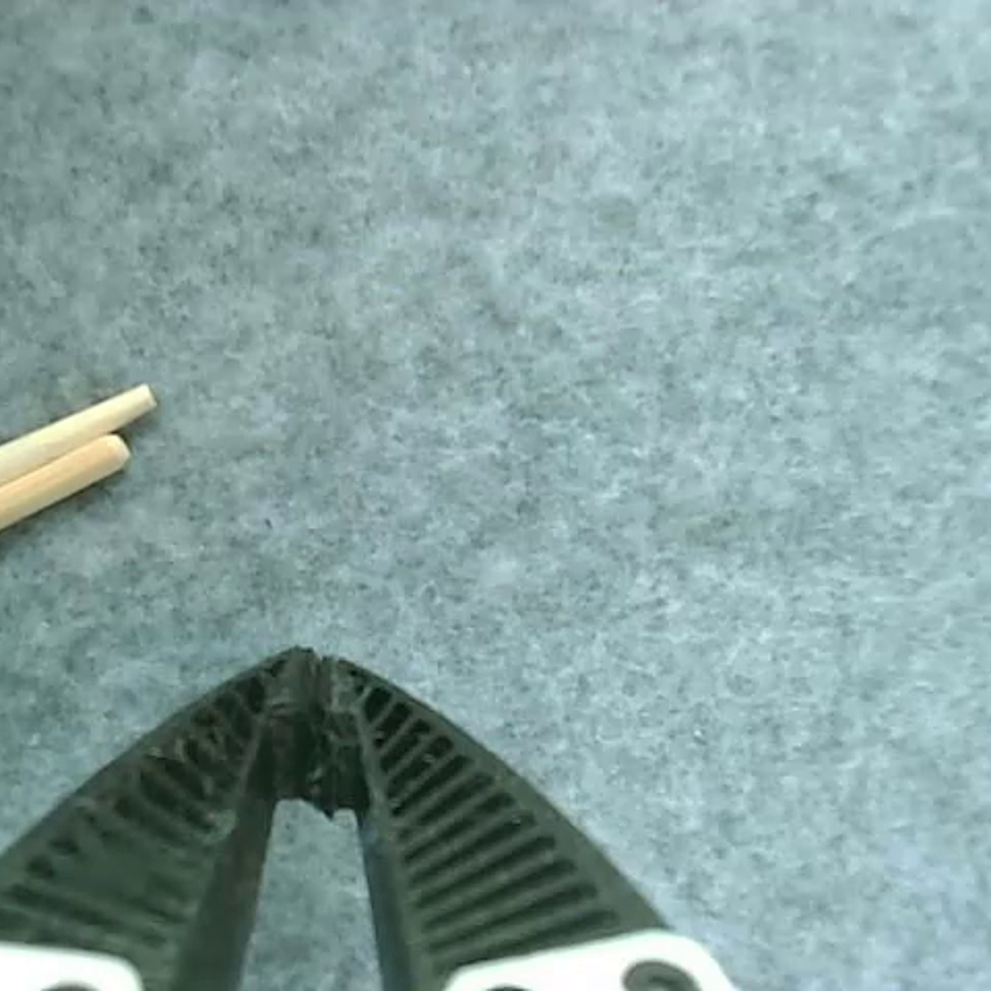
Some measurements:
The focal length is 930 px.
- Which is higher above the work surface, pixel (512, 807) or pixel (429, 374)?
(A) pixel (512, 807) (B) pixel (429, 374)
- A
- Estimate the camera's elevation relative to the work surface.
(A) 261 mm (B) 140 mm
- B
